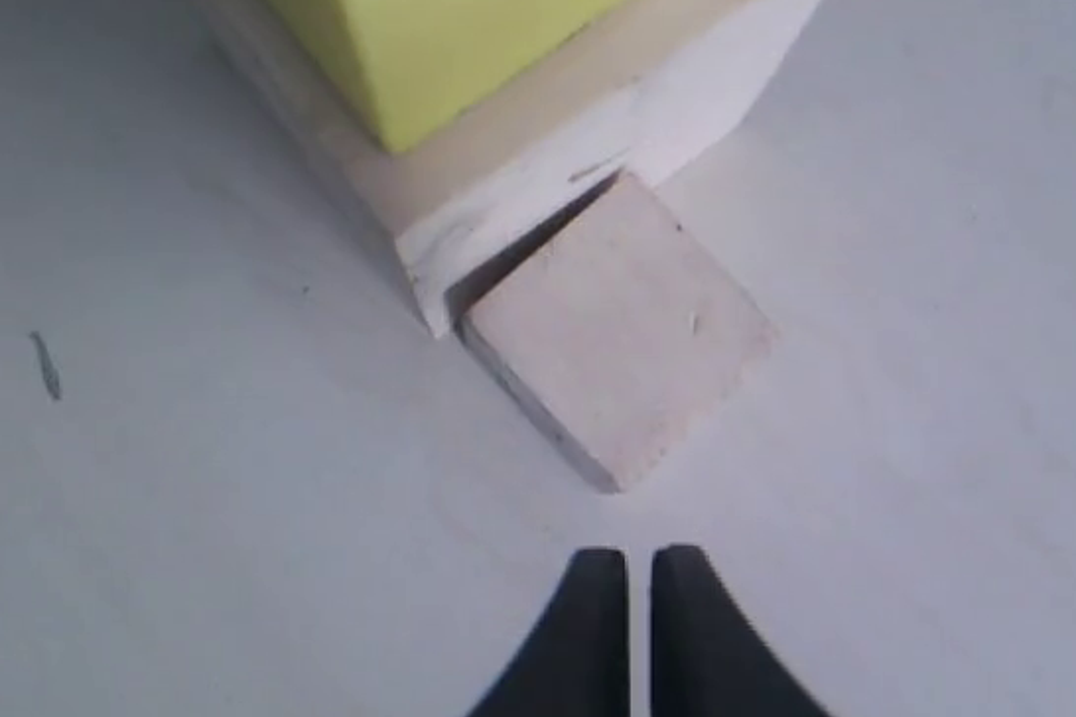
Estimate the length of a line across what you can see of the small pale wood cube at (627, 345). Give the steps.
Physical span ≈ 3.8 cm
Edges: (540, 251), (697, 419)
Span in the image = √((697 − 540)² + (419 − 251)²) = 230 px
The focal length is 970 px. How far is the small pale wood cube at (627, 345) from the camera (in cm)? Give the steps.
Distance from the camera = focal length × physical span / span in the image = 970 × 3.8 / 230 = 16.0 cm
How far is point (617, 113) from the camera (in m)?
0.134
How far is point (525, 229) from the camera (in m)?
0.160
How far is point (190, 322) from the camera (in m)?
0.192
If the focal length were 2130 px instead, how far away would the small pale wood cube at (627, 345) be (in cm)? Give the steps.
Distance from the camera = focal length × physical span / span in the image = 2130 × 3.8 / 230 = 35.2 cm
